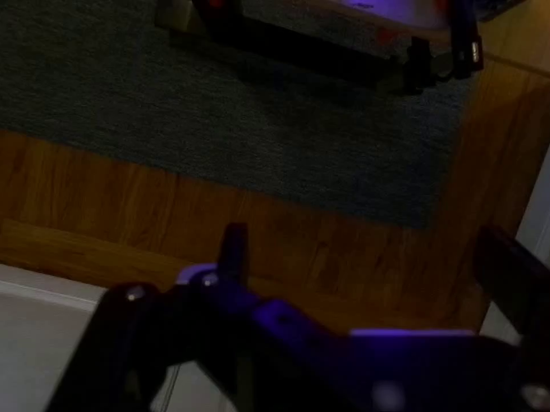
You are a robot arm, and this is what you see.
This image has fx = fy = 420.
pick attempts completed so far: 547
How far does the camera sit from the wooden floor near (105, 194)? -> approximately 4.0 ft
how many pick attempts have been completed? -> 547 pick attempts
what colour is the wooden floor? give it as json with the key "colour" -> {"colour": "brown"}
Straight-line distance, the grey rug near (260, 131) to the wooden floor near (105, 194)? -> approximately 1.6 ft
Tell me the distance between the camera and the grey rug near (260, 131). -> approximately 3.9 ft
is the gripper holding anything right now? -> no, nothing that can be seen
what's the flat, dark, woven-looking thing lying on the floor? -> it's a rug.
